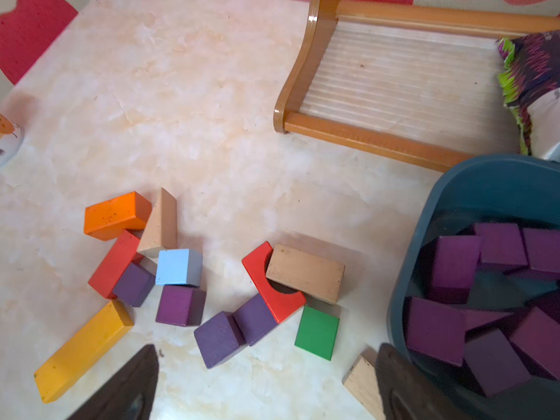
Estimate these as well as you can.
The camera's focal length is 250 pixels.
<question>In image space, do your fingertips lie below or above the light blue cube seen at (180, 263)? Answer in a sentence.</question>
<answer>The fingertips appear below the light blue cube seen at (180, 263) in the image.</answer>
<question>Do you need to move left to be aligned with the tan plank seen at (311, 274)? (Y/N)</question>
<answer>N</answer>
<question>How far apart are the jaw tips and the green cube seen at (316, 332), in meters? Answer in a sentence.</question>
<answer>The green cube seen at (316, 332) lies roughly 0.121 meters from the fingertips.</answer>
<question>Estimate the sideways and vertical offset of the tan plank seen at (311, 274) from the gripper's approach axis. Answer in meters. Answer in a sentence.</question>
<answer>The alignment correction needed for the tan plank seen at (311, 274) in the gripper's frame is 0.037 meters to the right and 0.044 meters down.</answer>
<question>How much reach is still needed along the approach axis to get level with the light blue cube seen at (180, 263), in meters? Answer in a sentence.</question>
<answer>The along-axis distance from the fingertips to the light blue cube seen at (180, 263) works out to 0.124 meters.</answer>
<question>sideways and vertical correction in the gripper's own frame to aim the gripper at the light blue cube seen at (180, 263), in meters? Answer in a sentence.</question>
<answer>The in-plane displacement from the gripper axis to the light blue cube seen at (180, 263) amounts to 0.077 meters to the left and 0.051 meters down.</answer>
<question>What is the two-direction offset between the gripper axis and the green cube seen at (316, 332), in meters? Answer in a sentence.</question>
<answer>In the gripper's frame, pointing the fingers straight at the green cube seen at (316, 332) calls for a shift of 0.041 meters to the right and 0.081 meters down.</answer>
